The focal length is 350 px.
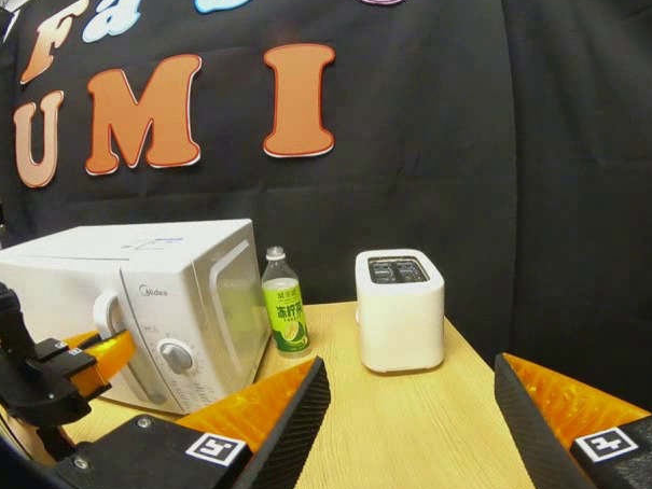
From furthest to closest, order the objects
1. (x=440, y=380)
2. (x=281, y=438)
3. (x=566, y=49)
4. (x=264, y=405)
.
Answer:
(x=566, y=49)
(x=440, y=380)
(x=264, y=405)
(x=281, y=438)

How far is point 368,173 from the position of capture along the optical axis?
78.6 cm

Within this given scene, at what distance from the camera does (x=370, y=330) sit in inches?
18.51

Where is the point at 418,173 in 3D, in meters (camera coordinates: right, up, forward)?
(0.218, 0.191, 0.784)

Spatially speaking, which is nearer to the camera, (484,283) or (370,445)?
(370,445)

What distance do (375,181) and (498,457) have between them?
681mm

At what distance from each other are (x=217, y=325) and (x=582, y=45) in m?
0.92

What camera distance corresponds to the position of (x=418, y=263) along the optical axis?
1.778ft

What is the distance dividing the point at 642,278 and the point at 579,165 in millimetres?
318

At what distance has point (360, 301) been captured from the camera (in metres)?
0.48

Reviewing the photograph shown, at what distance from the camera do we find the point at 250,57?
2.346ft

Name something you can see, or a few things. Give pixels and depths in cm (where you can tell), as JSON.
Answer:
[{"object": "microwave oven", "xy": [148, 298], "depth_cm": 33.5}, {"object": "white toaster", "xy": [399, 310], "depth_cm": 45.2}, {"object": "green-labelled bottle", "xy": [283, 304], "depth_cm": 54.9}, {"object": "counter", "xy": [405, 481]}]

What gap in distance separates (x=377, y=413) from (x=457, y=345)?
0.21m

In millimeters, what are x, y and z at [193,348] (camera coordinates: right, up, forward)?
(-150, -129, 347)

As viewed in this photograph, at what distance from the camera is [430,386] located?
432mm

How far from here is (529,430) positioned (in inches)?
3.41

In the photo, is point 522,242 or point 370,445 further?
point 522,242

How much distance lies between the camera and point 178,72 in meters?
0.72
